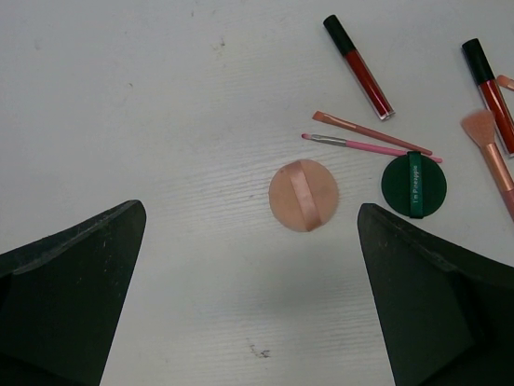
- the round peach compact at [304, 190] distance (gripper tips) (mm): 154
